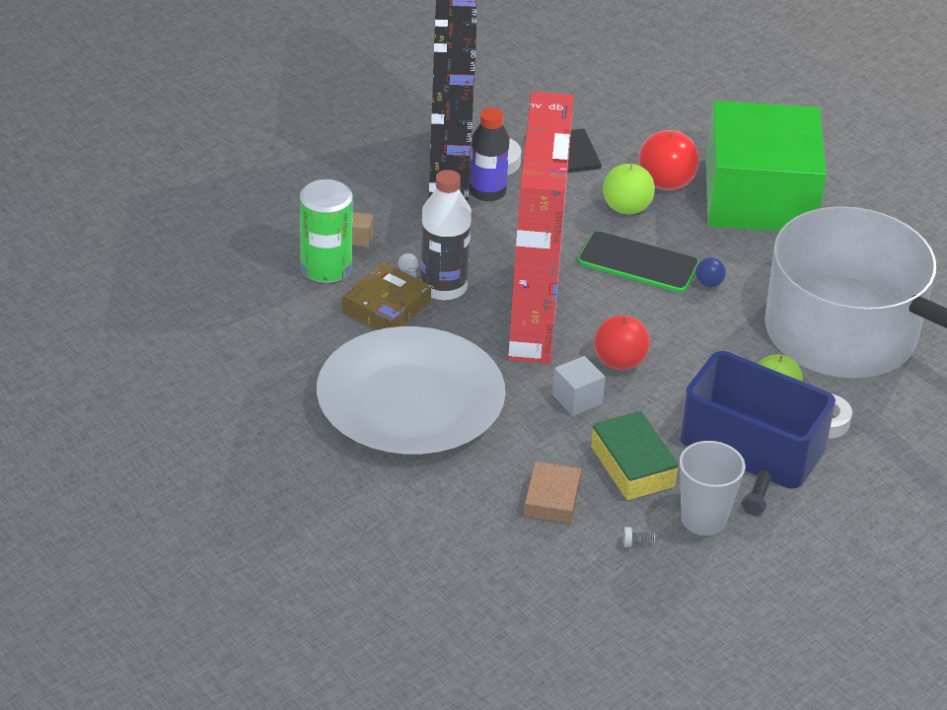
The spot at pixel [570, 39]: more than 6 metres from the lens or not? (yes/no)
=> No
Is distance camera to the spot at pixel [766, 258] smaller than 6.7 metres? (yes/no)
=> Yes
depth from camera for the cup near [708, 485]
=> About 2.58 metres
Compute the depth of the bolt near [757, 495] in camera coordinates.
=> About 2.66 metres
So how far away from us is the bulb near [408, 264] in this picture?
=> About 2.96 metres
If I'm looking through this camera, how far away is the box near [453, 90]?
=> About 2.92 metres
